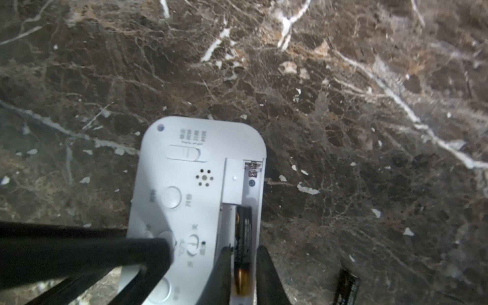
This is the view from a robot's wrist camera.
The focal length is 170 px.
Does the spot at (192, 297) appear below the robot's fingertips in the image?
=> yes
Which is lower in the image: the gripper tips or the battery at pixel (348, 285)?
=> the battery at pixel (348, 285)
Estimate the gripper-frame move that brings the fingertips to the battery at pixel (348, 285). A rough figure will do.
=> right 0.08 metres / down 0.05 metres / forward 0.01 metres
